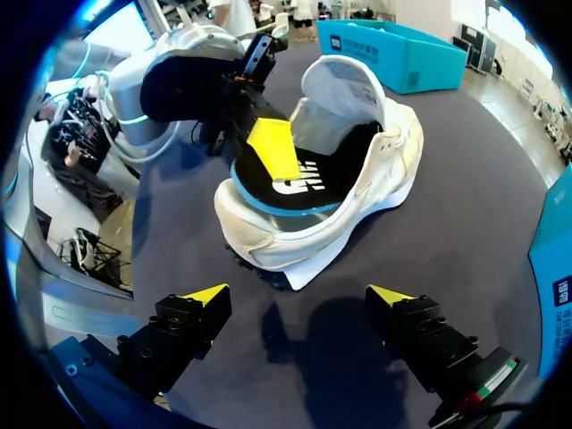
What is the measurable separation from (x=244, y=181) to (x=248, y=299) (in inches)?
5.83

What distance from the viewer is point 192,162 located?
0.315 m

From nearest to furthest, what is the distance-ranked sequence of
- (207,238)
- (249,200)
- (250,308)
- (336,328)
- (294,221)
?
(249,200) → (294,221) → (336,328) → (250,308) → (207,238)

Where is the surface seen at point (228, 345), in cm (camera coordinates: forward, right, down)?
(17.2, -8.2, 14.7)

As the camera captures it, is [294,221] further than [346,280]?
No

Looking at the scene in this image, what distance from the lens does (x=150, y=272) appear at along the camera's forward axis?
0.761ft

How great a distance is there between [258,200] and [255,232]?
0.84 inches

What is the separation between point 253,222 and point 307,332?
0.135 meters

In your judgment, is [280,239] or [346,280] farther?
[346,280]

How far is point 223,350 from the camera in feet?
0.557

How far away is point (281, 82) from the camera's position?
0.391 m

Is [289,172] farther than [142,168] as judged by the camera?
No

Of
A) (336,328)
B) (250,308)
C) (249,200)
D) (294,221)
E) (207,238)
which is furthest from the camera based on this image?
(207,238)

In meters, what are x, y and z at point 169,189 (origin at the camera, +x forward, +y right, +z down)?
(0.299, -0.251, -0.059)

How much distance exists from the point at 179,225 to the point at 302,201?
0.240 meters

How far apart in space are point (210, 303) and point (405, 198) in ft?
0.751

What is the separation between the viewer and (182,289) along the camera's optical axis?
0.211m

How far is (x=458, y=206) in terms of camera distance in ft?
0.614

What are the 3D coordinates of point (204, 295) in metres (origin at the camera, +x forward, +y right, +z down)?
(0.085, -0.050, 0.040)

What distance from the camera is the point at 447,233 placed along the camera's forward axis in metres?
0.178

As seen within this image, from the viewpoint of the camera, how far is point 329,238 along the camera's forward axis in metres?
0.131

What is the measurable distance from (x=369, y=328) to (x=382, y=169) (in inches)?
5.99

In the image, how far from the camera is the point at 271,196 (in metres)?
0.104
